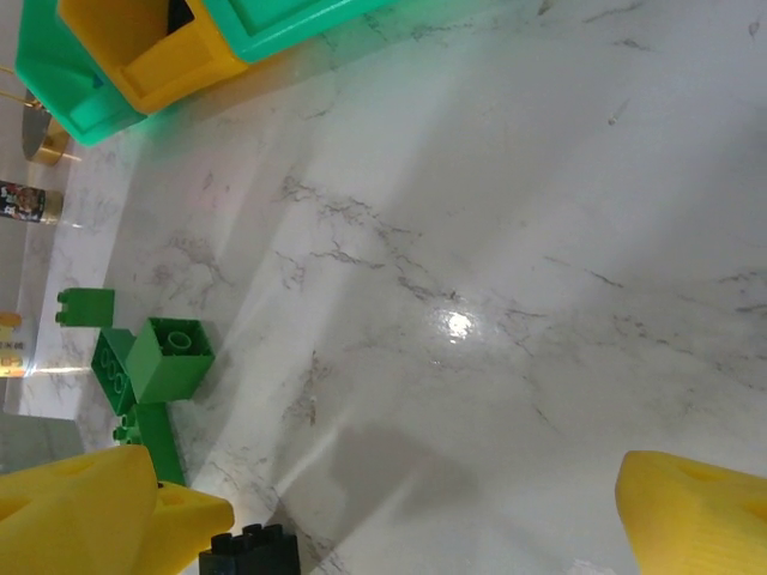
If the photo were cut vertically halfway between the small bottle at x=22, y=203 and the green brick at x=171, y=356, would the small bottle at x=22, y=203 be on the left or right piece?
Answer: left
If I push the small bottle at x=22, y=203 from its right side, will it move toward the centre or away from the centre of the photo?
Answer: away from the centre
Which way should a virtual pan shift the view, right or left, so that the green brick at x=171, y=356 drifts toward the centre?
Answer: left
